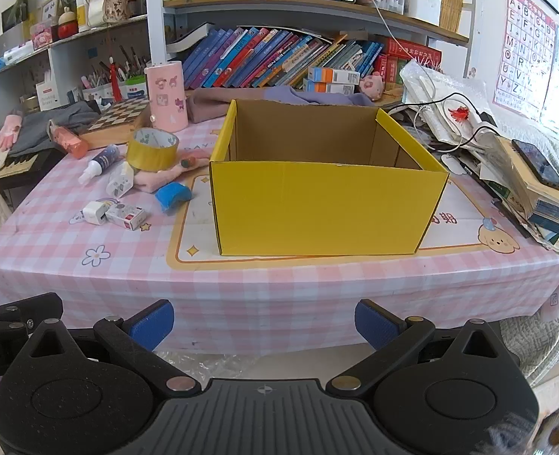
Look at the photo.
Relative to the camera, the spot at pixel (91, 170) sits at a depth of 41 cm.
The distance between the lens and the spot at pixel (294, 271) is 30 cm.
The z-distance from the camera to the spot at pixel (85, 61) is 74 cm.
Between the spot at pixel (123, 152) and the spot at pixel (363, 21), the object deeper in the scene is the spot at pixel (363, 21).
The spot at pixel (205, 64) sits 70 cm from the camera.
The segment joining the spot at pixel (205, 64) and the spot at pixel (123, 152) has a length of 39 cm.
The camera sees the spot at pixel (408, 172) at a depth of 25 cm.
